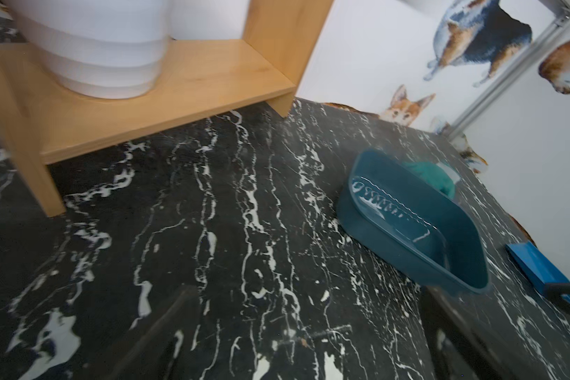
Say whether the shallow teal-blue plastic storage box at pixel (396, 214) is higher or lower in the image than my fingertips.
higher

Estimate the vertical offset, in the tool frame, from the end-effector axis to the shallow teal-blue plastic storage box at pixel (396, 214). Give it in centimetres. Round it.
18 centimetres down

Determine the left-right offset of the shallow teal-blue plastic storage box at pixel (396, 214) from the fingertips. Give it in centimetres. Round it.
16 centimetres right

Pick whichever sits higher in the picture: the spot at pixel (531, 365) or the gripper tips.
the gripper tips

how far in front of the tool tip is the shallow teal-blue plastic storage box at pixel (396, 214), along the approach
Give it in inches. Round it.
11 inches

